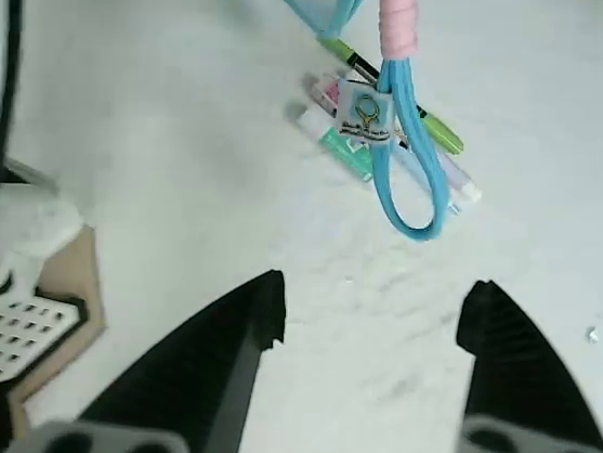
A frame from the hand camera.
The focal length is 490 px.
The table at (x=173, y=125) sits 349 mm from the camera.
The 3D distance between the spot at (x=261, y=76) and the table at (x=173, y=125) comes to 75 mm.
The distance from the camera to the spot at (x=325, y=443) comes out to 321 mm.
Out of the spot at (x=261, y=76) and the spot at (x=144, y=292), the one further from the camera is the spot at (x=261, y=76).
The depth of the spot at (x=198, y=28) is 363 mm.
